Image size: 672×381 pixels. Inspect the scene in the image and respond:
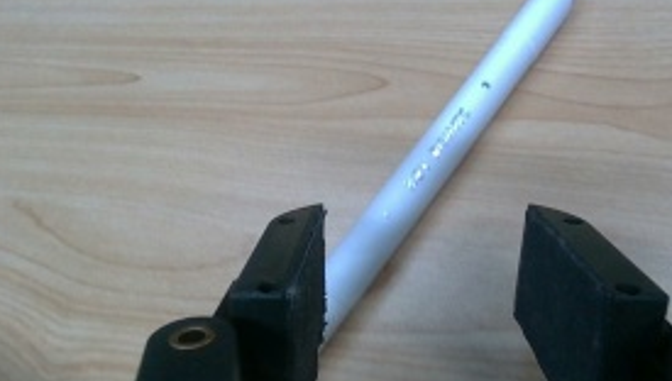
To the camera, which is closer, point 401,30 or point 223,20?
point 401,30

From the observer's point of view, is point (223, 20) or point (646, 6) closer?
point (646, 6)

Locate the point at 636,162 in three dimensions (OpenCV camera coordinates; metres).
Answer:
(0.079, -0.007, 0.134)

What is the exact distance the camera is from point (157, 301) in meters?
0.16

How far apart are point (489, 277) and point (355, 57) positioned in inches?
3.56

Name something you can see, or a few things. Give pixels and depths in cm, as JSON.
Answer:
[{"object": "pen", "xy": [448, 137], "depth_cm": 14.2}]

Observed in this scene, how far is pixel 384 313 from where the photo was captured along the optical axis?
0.13 m

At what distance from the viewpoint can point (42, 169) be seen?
0.653ft

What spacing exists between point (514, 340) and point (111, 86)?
0.17 meters

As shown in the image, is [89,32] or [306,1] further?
[89,32]

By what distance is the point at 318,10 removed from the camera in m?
0.20

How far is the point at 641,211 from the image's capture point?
127mm

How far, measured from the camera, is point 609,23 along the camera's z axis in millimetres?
159

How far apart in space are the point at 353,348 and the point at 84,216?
105mm

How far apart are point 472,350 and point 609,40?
0.335 feet

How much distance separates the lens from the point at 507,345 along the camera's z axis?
12.1 centimetres

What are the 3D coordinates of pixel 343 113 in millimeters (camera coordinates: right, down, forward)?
(3, -24, 171)

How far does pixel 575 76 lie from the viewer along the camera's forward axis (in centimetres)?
15.3
